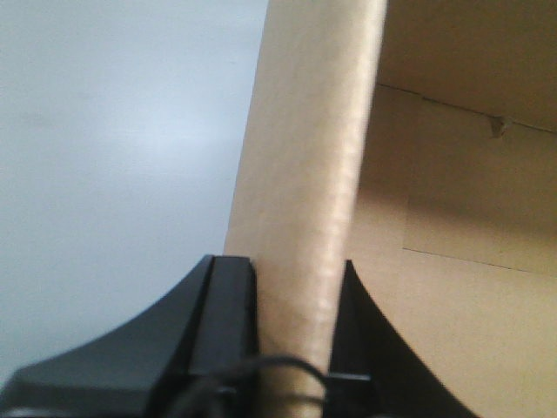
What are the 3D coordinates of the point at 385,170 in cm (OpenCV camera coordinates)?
(9.2, -1.6, 34.4)

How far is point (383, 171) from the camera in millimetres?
344

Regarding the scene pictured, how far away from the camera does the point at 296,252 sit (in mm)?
83

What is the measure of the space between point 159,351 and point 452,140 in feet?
1.131

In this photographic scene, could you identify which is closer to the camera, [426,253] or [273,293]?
[273,293]

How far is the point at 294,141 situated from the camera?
0.100 m

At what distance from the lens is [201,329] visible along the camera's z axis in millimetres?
82

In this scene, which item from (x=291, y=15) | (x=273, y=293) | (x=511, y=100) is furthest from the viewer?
(x=511, y=100)

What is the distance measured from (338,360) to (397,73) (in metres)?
0.280

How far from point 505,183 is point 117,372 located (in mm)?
389

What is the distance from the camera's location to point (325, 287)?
0.245 feet

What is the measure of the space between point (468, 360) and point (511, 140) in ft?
0.623

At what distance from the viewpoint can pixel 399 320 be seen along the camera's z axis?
0.329 m

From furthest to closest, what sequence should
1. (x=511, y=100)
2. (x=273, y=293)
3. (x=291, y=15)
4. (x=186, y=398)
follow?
(x=511, y=100) → (x=291, y=15) → (x=273, y=293) → (x=186, y=398)

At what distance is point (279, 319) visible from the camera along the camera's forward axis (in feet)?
0.271

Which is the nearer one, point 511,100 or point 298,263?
point 298,263

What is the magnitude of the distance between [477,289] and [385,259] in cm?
8.0

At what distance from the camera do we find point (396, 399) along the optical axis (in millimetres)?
63

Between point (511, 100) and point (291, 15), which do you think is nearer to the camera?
point (291, 15)

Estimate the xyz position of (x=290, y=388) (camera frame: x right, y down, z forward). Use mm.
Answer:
(4, 33, 72)

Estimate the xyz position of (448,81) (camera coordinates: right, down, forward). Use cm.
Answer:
(12.7, -7.7, 30.7)

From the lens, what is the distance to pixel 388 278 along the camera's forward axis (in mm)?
335

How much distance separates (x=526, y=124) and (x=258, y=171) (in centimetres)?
33.5
